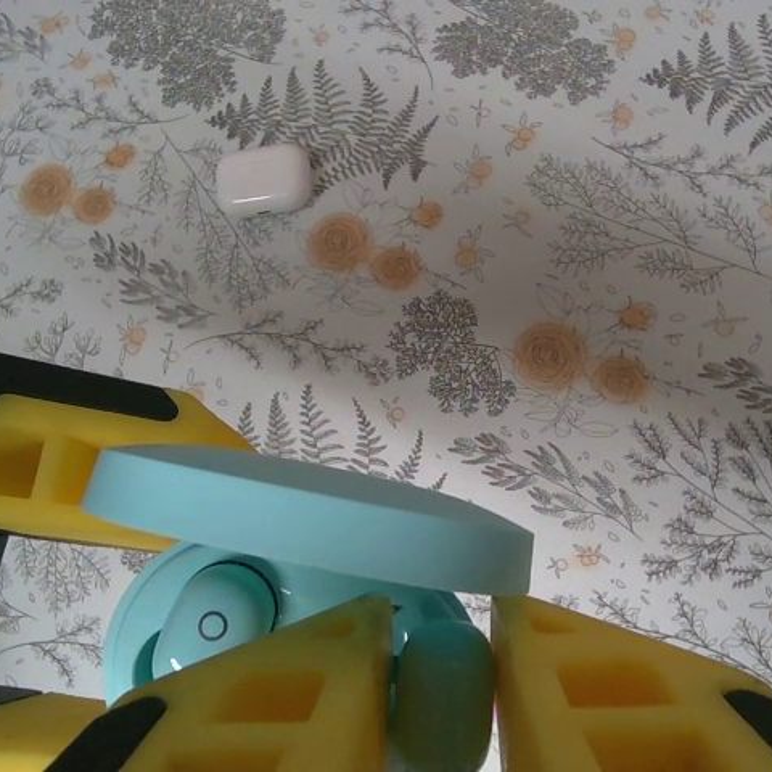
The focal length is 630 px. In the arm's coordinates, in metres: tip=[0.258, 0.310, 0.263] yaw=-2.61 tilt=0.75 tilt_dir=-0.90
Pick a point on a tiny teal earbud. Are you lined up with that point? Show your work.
Tiny teal earbud: at (225, 607)
Going straight down, the gripper lands at: (440, 624)
Error right in the picture: about -0.031 m
Error up in the picture: about 0.003 m
Picture right, in the arm's axes = (cos(yaw), sin(yaw)) = (cos(-2.61), sin(-2.61)) = (-0.862, -0.507)
Picture up, in the arm's axes = (-sin(yaw), cos(yaw)) = (0.507, -0.862)
Move = error right * picture right + error up * picture up = -0.031 * (-0.862, -0.507) + 0.003 * (0.507, -0.862) = (0.028, 0.013) m
New position = tip + move = (0.258, 0.310) + (0.028, 0.013) = (0.286, 0.323) m
Distance to move = sqrt(0.028^2 + 0.013^2) = 0.031 m
Lined up (within 0.02 m)? 0.031 >= 0.02, so no
